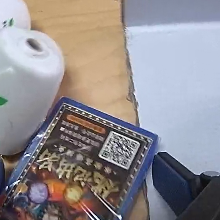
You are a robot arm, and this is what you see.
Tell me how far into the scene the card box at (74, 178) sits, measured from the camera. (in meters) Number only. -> 0.141
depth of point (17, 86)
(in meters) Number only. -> 0.128
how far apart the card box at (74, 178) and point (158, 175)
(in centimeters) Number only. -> 3.9
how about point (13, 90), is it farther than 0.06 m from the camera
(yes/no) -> yes
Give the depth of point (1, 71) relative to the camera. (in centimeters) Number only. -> 12.6
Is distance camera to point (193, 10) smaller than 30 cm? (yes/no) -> yes
